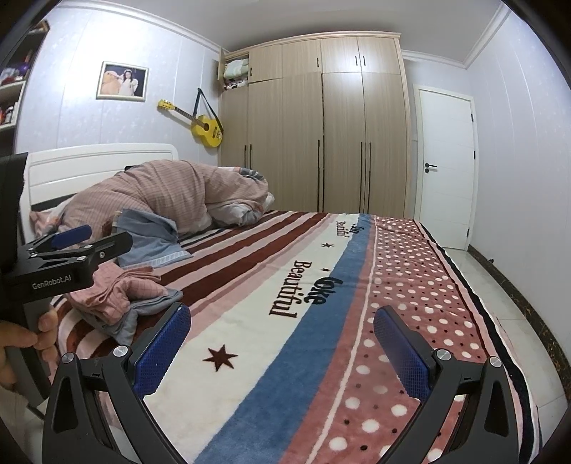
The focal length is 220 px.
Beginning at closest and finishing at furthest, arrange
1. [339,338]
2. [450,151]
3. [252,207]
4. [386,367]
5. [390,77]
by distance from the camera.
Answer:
[386,367] < [339,338] < [252,207] < [390,77] < [450,151]

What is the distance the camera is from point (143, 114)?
1427 mm

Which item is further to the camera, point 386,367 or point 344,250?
point 344,250

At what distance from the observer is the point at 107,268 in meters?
0.435

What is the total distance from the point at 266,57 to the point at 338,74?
2.948 ft

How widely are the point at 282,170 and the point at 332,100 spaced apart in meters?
0.918

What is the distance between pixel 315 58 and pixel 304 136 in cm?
95.8

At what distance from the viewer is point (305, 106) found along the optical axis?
1938 millimetres

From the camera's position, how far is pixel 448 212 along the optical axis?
7.000ft

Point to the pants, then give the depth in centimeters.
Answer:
(117,289), 30.3 centimeters

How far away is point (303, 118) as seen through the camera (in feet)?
6.508

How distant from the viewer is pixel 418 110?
1.908 meters

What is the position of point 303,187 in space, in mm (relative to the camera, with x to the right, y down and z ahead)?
(235, -569, 2212)

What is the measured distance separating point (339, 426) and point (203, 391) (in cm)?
17.7

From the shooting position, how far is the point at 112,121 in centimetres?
117.3

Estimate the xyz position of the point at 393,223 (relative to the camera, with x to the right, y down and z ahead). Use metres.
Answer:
(0.610, -0.104, 1.073)

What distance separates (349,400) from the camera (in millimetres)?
211

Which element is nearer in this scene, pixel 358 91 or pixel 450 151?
pixel 358 91
